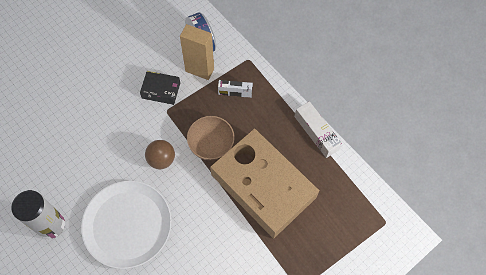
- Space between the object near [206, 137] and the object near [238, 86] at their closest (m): 0.06
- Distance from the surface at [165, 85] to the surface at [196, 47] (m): 0.12
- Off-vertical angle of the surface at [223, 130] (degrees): 38
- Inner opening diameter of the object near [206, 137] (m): 0.09
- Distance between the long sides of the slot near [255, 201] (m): 0.01
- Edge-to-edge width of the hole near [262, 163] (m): 0.02
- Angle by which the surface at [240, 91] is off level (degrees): 90
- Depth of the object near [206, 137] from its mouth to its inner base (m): 0.03
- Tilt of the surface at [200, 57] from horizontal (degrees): 90
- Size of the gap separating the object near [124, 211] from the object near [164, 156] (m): 0.03
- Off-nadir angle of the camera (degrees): 23
